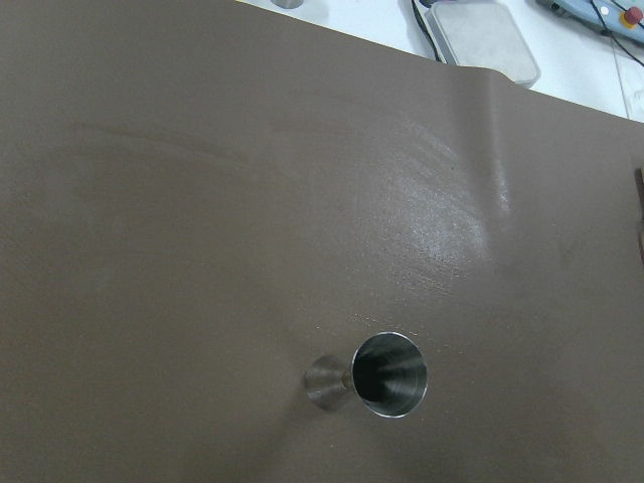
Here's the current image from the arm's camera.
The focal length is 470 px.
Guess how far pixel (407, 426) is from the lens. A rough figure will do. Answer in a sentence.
From where the picture was taken, pixel (407, 426) is about 38 centimeters away.

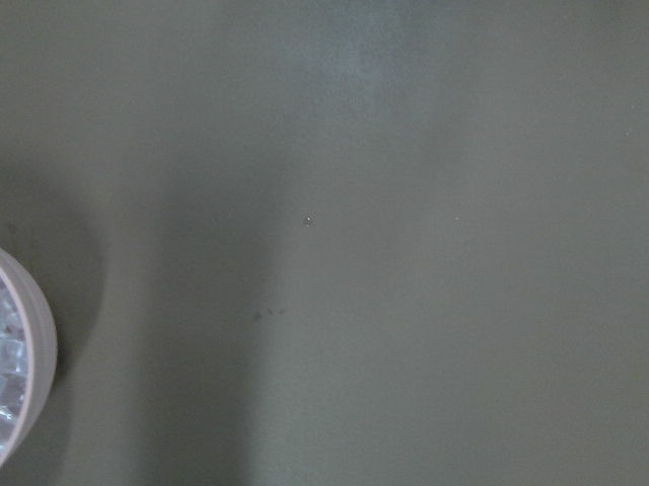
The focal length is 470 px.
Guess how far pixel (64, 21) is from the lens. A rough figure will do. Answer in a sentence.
From where the picture was taken, pixel (64, 21) is about 39 centimeters away.

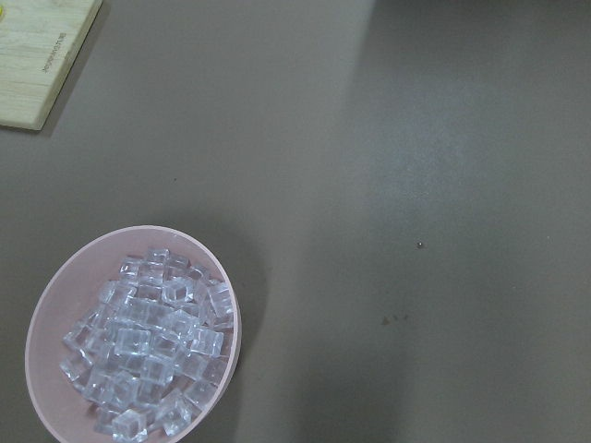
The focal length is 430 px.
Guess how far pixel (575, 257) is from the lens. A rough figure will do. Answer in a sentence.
From where the picture was taken, pixel (575, 257) is about 42 centimeters away.

